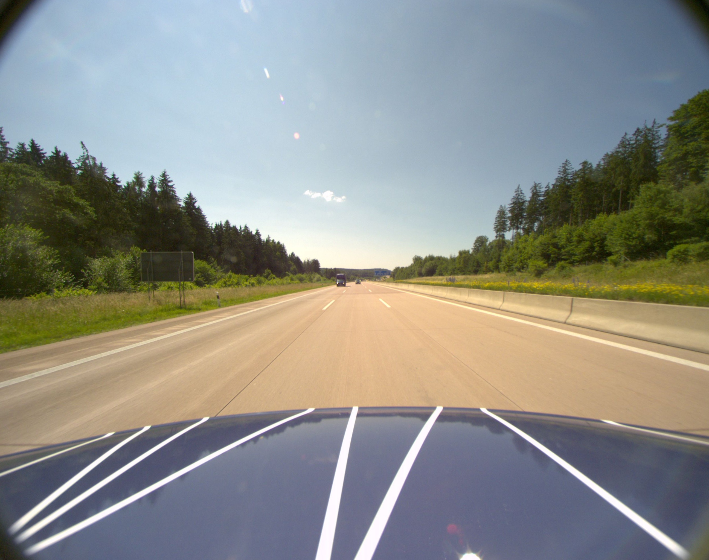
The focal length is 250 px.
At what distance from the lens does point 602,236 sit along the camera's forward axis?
4015 centimetres

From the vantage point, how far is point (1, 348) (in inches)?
271

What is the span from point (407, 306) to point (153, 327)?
465 inches

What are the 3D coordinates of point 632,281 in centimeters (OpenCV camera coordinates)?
(2984, -13, 2692)

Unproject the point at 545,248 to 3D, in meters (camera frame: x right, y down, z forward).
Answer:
(37.37, -6.71, 49.14)

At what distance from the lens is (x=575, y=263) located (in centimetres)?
4450

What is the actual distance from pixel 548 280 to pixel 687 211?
613 inches

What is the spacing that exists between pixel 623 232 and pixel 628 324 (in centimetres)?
4311

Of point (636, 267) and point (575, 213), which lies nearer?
point (636, 267)

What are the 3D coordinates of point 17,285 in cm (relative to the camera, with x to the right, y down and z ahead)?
(-2836, 27, 2084)

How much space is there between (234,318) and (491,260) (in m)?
81.3

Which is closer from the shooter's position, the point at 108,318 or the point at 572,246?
the point at 108,318

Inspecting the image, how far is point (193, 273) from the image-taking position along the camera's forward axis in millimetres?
16103

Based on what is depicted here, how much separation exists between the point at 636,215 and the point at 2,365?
184ft

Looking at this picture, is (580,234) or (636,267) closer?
(636,267)

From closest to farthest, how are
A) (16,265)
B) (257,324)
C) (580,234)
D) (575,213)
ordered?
(257,324) → (16,265) → (580,234) → (575,213)

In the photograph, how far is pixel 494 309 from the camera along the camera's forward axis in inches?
451

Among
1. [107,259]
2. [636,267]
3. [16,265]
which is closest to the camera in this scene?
[16,265]

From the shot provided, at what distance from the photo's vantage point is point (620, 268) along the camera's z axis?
30.4 meters

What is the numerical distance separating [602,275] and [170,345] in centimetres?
4425

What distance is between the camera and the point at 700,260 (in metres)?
24.2

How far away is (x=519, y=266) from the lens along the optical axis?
5807 centimetres

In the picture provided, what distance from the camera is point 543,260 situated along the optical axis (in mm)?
49904
